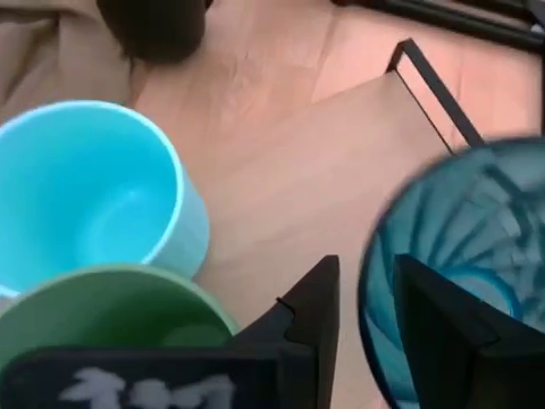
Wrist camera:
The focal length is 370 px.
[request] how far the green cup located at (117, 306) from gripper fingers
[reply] 4.1 inches
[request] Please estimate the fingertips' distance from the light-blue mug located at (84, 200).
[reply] 7.2 inches
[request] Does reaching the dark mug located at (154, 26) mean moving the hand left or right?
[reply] left
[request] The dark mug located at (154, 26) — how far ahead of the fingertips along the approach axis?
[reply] 12.5 inches
